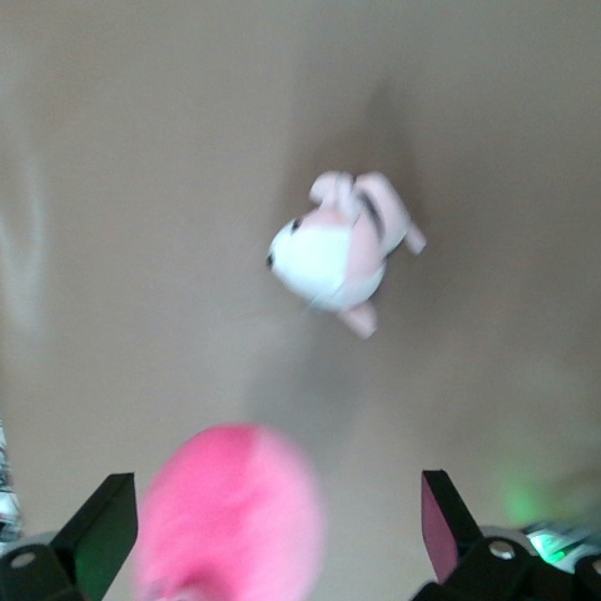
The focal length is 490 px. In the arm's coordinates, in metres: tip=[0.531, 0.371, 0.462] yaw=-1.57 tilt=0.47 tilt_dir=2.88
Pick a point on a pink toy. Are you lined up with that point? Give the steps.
Pink toy: pixel (328, 253)
Spot straight below the gripper: (347, 139)
Error right in the image ~ -0.008 m
Error up in the image ~ -0.066 m
Image right, in the arm's axes = (cos(yaw), sin(yaw)) = (cos(-1.57), sin(-1.57)) = (0.001, -1.000)
Image up, in the arm's axes = (-sin(yaw), cos(yaw)) = (1.000, 0.001)
Move = error right * image right + error up * image up = -0.008 * (0.001, -1.000) + (-0.066) * (1.000, 0.001) = (-0.066, 0.008) m
Goal = tip + move = (0.531, 0.371) + (-0.066, 0.008) = (0.465, 0.379) m
Length of the move = sqrt((-0.066)**2 + 0.008**2) = 0.066 m
Lined up (within 0.02 m)? 0.066 >= 0.02, so no
